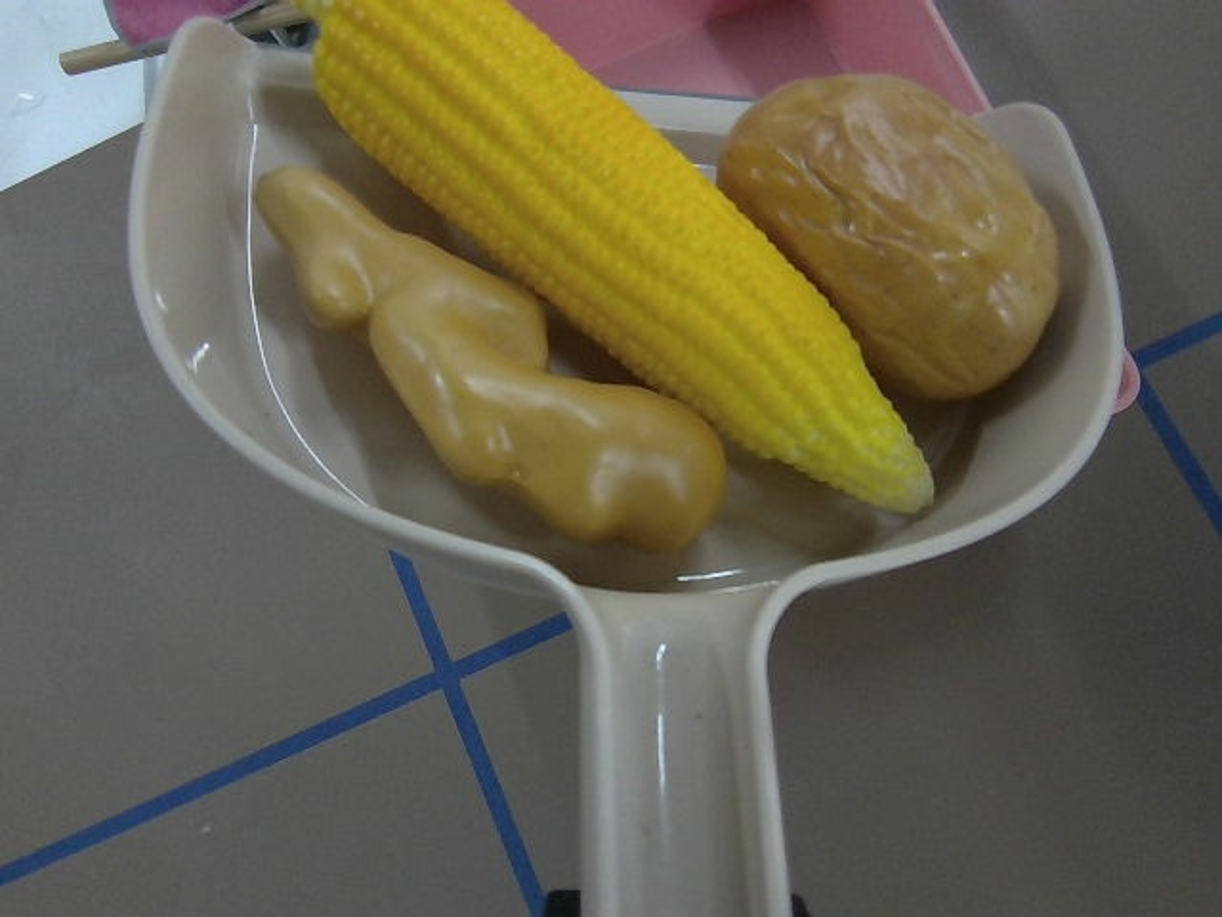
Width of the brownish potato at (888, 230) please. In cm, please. Approx. 5.1 centimeters
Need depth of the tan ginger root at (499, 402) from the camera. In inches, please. Approx. 6.8 inches
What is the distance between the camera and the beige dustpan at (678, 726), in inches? Approx. 5.3 inches
